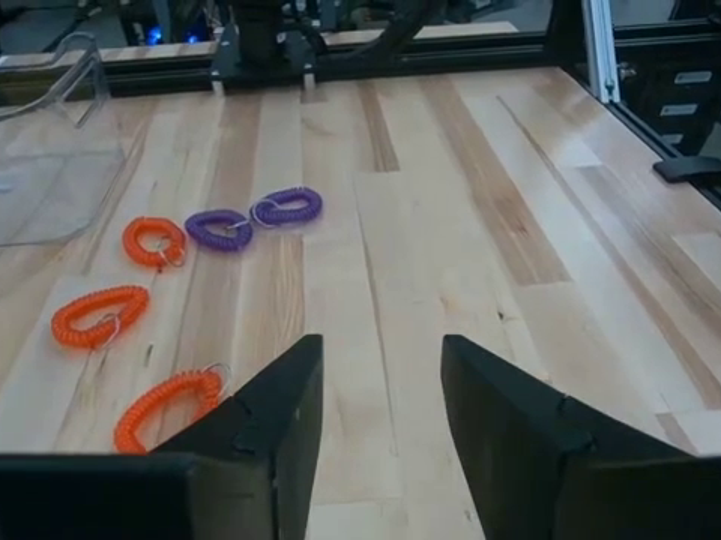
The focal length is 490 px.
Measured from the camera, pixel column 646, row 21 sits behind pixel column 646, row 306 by 33 cm.
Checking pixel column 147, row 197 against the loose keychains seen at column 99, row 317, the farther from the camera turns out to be pixel column 147, row 197.
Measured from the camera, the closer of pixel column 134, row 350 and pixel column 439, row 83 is pixel column 134, row 350.
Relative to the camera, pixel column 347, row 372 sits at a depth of 28 cm.
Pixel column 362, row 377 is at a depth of 28 cm.
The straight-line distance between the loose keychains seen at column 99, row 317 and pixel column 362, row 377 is 18 cm.
